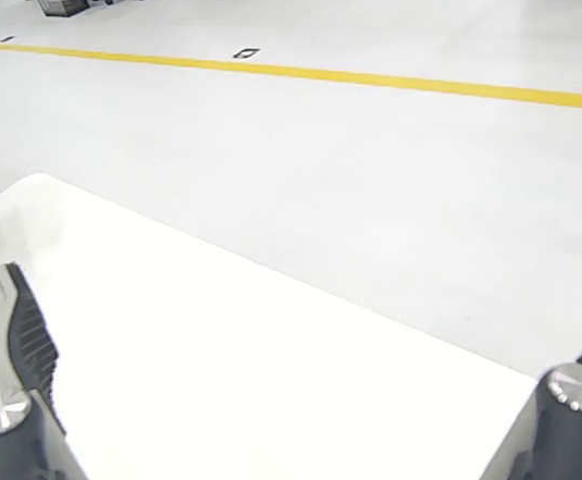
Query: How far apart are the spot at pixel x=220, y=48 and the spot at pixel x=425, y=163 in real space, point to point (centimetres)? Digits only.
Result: 158
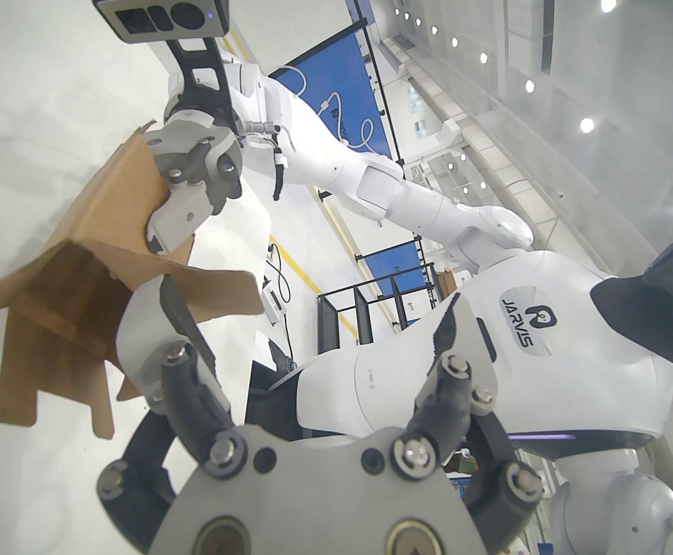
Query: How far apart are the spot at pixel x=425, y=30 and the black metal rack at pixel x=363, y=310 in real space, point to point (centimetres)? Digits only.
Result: 660
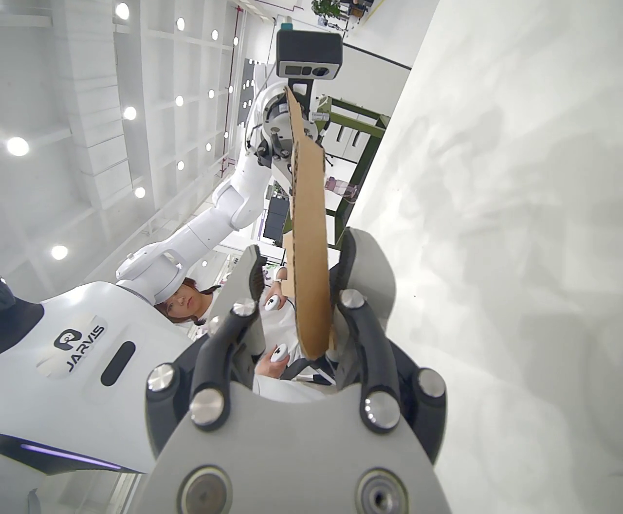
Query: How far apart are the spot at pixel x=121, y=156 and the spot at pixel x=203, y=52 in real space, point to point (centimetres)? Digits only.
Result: 271
